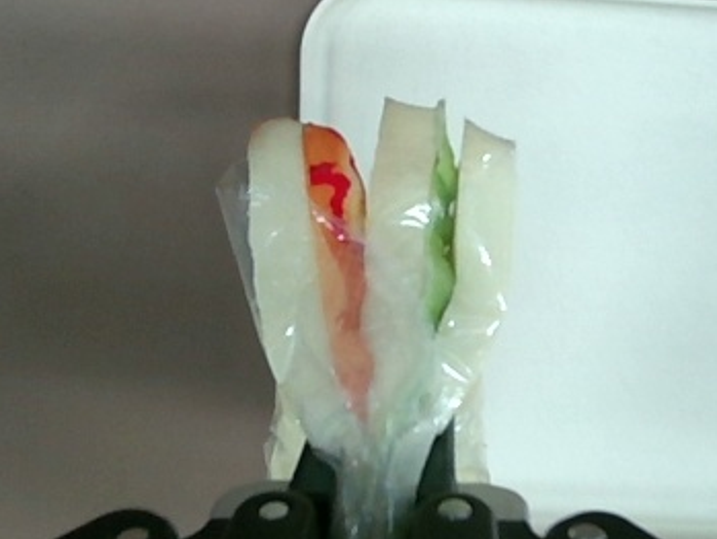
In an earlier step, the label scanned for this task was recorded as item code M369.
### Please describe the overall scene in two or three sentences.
A dark gripper holds what appears to be a sandwich in clear plastic wrapping, with pale bread and red, orange and green fillings or imitations of them. Behind it, a white surface with a rounded corner, resembling a tray, occupies the right side. The remaining background on the left is a plain greyish brown.

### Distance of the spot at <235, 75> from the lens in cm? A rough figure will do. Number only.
34

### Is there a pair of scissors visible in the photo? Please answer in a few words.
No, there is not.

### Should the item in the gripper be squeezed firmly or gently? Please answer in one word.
Gently

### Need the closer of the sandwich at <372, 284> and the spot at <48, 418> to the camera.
sandwich at <372, 284>

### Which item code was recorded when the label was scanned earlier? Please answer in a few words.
Item code M369.

